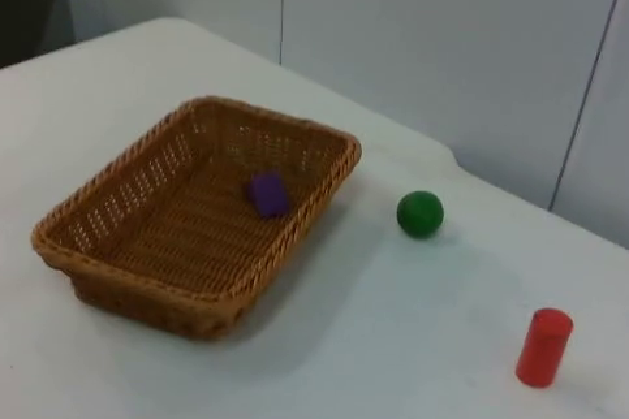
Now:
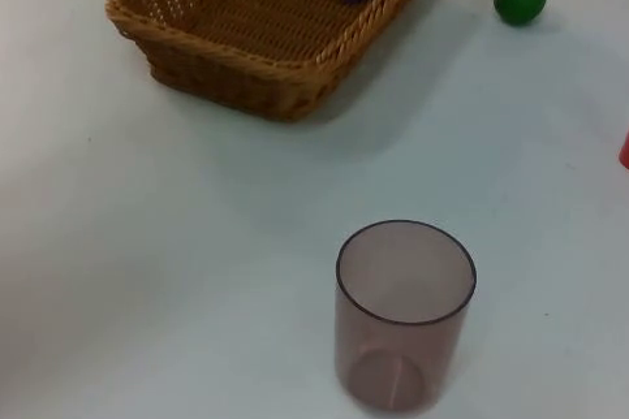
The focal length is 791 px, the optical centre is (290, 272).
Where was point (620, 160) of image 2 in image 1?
[516, 374]
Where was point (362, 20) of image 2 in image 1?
[275, 248]
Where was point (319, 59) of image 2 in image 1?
[235, 291]
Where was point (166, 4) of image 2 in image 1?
[91, 227]
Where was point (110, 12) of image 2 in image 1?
[35, 245]
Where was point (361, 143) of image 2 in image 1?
[277, 362]
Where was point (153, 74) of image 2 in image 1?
[76, 294]
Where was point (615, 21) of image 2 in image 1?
[506, 233]
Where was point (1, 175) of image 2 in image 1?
out of view
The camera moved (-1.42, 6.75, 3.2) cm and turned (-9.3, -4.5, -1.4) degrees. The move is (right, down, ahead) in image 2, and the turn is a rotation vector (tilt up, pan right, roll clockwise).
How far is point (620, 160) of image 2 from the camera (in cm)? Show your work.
Match in image 1: (516, 374)
Lens distortion: small
With the camera's turn undone = (516, 374) rotated by (9.3, 4.5, 1.4) degrees = (582, 252)
Parallax in y = 252 - 160 = 92 px
Pixels from centre = 252 - 272 = -20 px
Depth = (focal length · move down - pixels from centre · move ahead) / parallax = (791 · 6.75 - (-20) · 3.2) / 92 = (5339.25 - (-64)) / 92 = 5403.25 / 92 = 58.7 cm
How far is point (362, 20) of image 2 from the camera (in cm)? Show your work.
Match in image 1: (275, 248)
Lens distortion: small
With the camera's turn undone = (275, 248) rotated by (9.3, 4.5, 1.4) degrees = (340, 118)
Parallax in y = 118 - 20 = 98 px
Pixels from centre = 118 - 272 = -154 px
Depth = (focal length · move down - pixels from centre · move ahead) / parallax = (791 · 6.75 - (-154) · 3.2) / 98 = (5339.25 - (-492.8)) / 98 = 5832.05 / 98 = 59.5 cm
